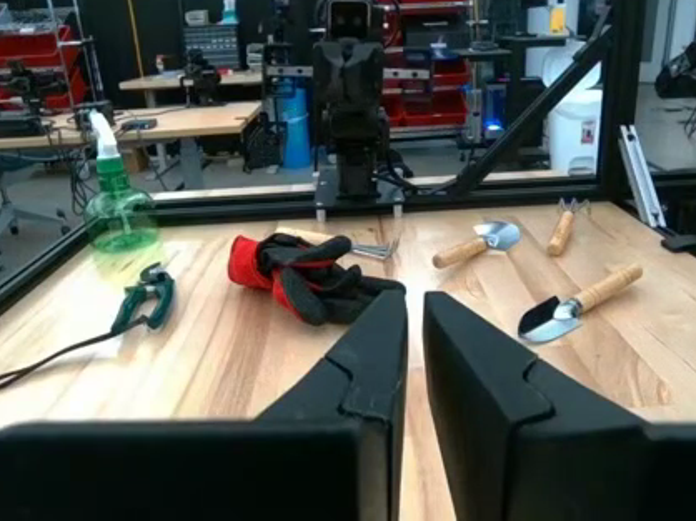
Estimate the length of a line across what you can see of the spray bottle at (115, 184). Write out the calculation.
True size ~ 15.9 cm
Endpoints: (108, 123), (124, 250)
Size in pixels = sqrt((124 - 108)**2 + (250 - 123)**2) = 128 px
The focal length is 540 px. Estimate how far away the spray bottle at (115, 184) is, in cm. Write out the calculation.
Distance from the camera = focal length * true size / size in pixels = 540 * 15.9 / 128 = 67.1 cm
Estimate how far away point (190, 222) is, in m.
0.77
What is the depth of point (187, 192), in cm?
88.8
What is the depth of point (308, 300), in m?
0.46
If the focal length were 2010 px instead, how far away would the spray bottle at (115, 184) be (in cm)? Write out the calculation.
Distance from the camera = focal length * true size / size in pixels = 2010 * 15.9 / 128 = 249.7 cm
